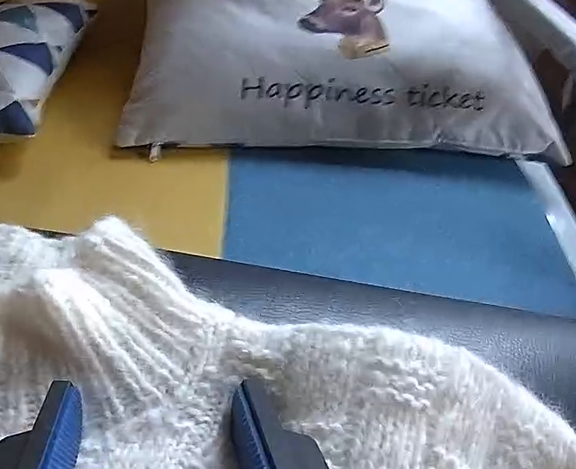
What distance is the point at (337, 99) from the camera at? Looks like 512 mm.
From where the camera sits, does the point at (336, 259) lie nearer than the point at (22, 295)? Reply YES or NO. NO
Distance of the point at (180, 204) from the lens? Roughly 460 mm from the viewpoint.
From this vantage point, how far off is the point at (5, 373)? Close to 109 mm.
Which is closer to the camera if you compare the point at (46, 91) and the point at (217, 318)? The nearer one is the point at (217, 318).
